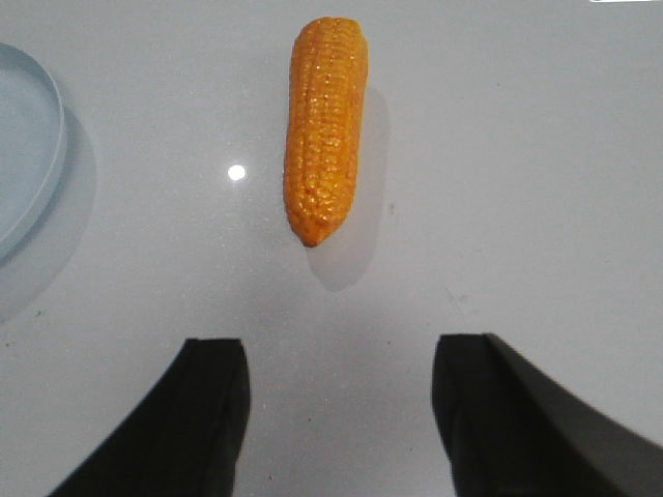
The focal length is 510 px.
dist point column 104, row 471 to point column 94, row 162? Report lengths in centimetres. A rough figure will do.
28
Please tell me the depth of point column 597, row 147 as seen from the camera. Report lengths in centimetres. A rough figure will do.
29
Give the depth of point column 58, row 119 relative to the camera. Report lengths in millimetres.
323
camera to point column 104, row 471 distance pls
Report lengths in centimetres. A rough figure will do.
7
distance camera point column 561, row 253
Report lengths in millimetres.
272
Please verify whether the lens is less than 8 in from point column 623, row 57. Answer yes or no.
No.
